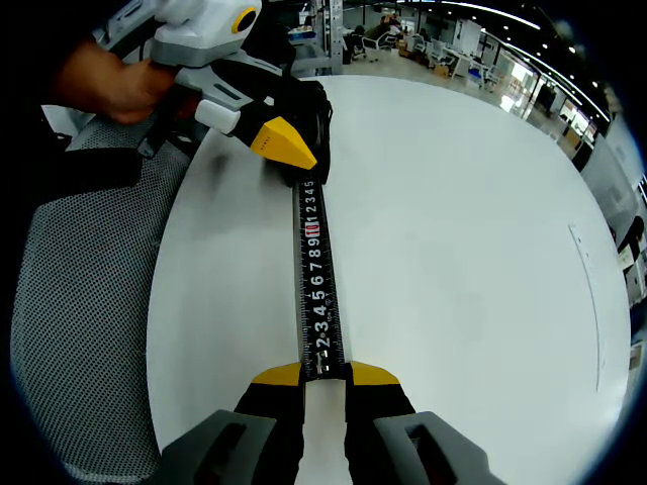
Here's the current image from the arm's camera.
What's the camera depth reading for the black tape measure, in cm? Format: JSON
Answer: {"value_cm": 11.9}
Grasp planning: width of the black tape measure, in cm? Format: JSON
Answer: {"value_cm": 2.1}
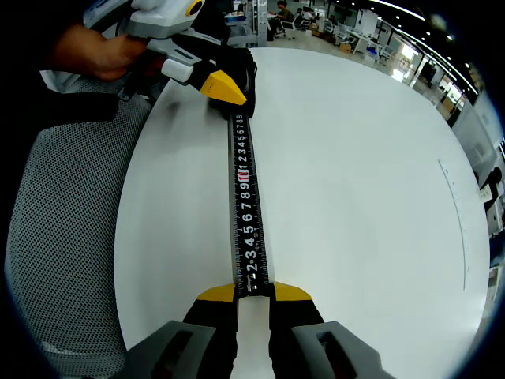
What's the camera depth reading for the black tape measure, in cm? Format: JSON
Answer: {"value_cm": 10.8}
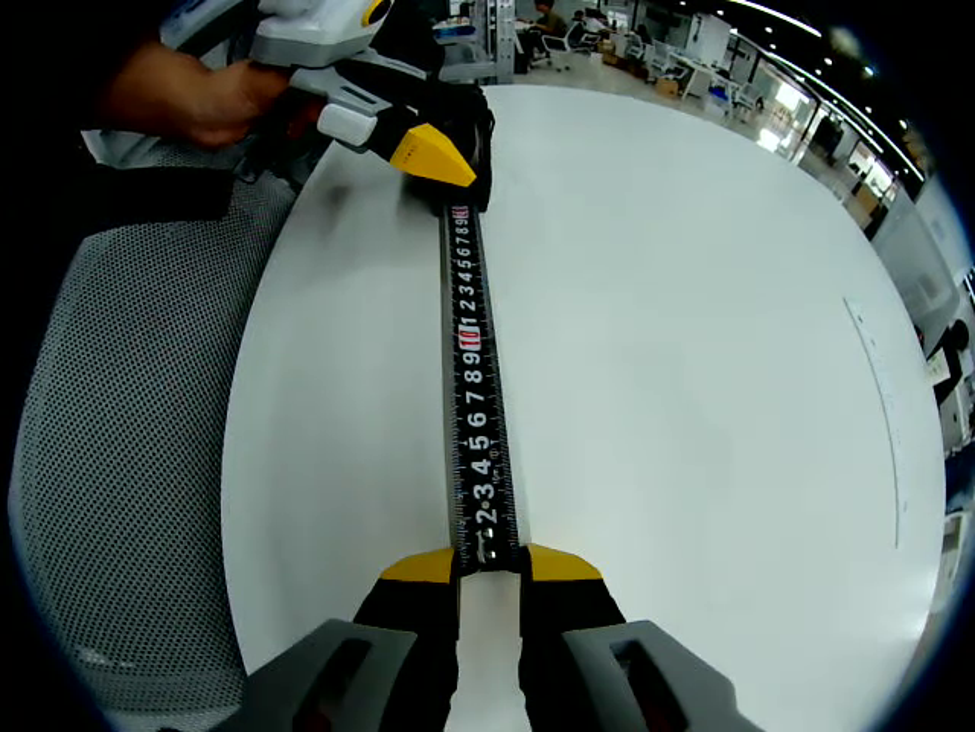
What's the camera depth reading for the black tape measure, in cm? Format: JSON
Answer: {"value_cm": 11.6}
